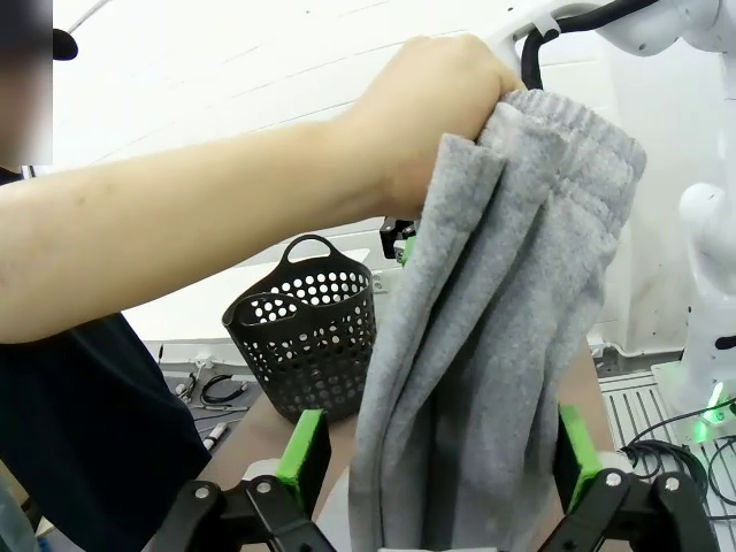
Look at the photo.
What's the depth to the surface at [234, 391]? approximately 216.9 cm
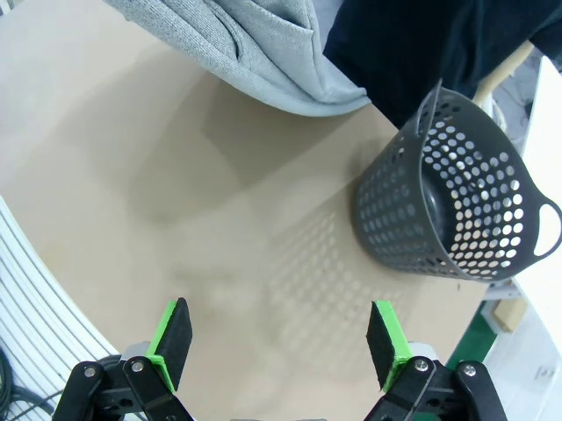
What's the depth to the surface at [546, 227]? approximately 64.8 cm
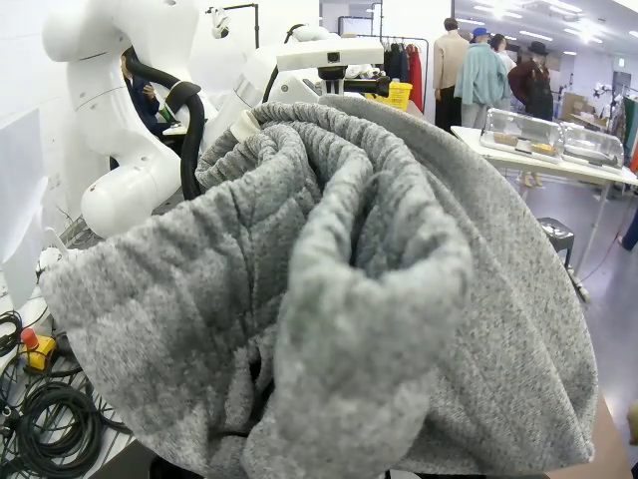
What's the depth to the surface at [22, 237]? approximately 60.6 cm
